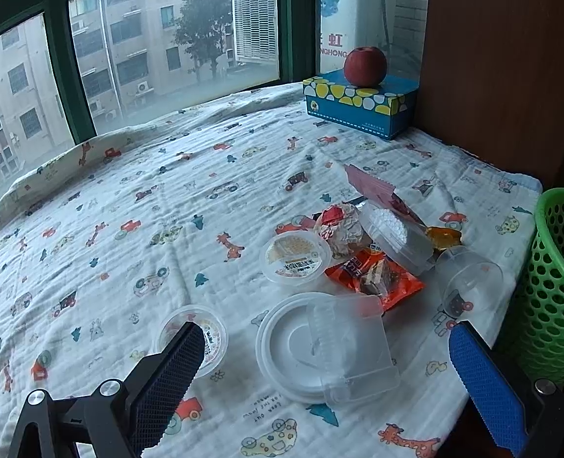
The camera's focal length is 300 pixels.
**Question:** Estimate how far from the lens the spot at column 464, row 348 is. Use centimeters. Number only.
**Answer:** 8.8

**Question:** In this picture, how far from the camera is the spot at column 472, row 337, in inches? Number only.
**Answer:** 3.3

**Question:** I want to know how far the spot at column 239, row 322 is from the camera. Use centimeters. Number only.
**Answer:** 27.9

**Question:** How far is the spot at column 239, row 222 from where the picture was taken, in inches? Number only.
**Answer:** 15.4

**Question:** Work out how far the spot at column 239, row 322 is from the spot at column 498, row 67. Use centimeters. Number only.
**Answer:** 52.2

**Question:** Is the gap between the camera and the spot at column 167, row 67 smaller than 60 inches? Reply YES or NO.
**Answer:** YES

